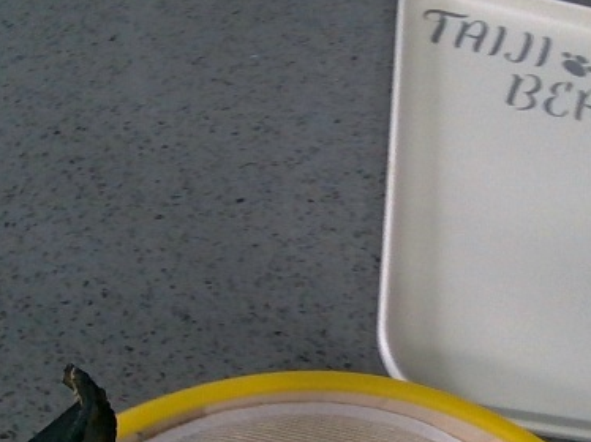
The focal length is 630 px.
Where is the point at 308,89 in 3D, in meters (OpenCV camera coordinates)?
(0.007, -0.068, 0.334)

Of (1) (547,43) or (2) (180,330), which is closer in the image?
(2) (180,330)

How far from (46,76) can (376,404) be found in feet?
0.749

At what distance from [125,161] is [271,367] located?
117mm

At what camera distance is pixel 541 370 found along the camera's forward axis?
0.798 feet

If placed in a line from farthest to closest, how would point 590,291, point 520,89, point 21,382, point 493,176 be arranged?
point 520,89
point 493,176
point 590,291
point 21,382

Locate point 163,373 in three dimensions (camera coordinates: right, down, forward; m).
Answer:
(-0.048, 0.056, 0.228)

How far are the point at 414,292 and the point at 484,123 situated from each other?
130mm

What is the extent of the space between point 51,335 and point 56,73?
140 millimetres

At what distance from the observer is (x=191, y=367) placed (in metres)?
0.230

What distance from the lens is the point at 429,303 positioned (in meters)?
0.256

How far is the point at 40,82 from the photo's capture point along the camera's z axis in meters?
0.306

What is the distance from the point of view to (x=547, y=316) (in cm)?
26.1

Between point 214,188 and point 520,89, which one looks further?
point 520,89

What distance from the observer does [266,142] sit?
0.305 meters

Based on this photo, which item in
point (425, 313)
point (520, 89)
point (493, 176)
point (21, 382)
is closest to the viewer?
point (21, 382)

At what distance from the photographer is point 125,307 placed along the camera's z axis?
0.795 feet

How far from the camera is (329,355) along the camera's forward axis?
0.237 m

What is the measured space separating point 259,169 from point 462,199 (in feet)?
0.317

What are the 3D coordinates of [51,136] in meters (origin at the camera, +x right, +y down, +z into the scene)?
(-0.109, -0.037, 0.288)

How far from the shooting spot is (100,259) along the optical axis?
10.00 inches

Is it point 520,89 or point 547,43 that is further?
point 547,43

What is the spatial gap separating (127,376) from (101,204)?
3.15 inches
